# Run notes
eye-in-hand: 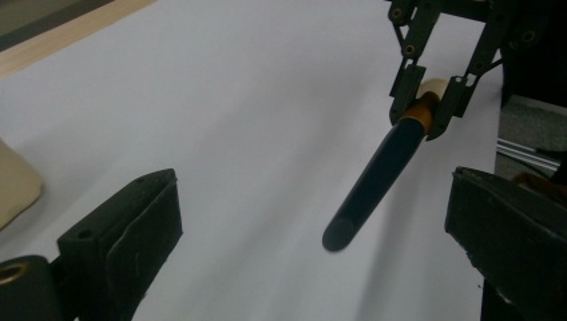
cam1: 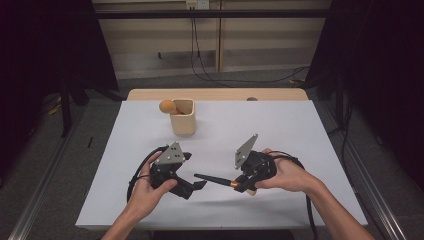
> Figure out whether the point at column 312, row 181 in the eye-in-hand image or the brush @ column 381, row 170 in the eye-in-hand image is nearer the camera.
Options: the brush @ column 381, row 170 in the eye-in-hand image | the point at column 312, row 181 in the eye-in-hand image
the brush @ column 381, row 170 in the eye-in-hand image
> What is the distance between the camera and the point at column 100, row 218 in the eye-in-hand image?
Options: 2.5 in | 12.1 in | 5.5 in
2.5 in
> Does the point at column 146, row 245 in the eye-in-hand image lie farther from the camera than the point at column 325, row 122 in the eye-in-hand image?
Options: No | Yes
No
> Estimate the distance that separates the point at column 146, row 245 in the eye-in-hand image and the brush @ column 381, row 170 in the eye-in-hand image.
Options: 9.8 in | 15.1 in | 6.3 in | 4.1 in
4.1 in
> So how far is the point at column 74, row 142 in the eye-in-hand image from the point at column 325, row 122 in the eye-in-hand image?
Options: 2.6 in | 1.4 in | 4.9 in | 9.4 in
9.4 in
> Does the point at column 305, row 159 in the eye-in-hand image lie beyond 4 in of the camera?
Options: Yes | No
Yes
